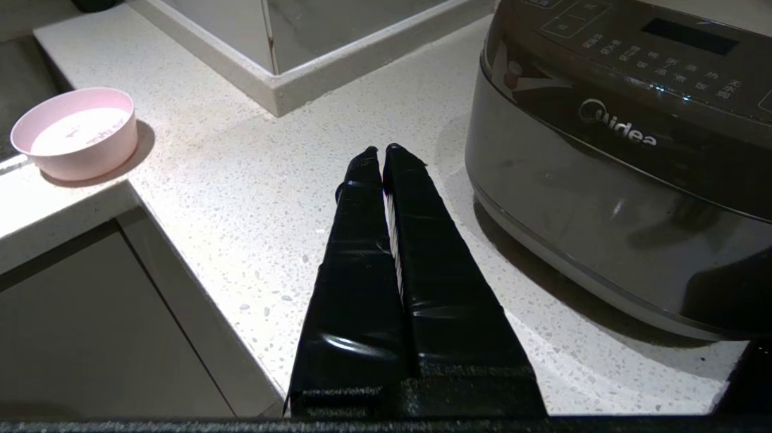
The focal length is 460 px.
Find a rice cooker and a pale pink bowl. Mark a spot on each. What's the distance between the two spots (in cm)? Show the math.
Rice cooker: at (632, 150), depth ≈ 22.0 cm
Pale pink bowl: at (65, 134), depth ≈ 48.4 cm
Gap in the image plane ≈ 44.6 cm
Depth gap = 48.4 − 22.0 = 26.4 cm
Total distance = √(gap in the image plane² + depth gap²) = √(44.6² + 26.4²) = 51.8 cm
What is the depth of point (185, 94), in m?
0.56
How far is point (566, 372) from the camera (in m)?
0.30
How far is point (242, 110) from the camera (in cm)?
53.3
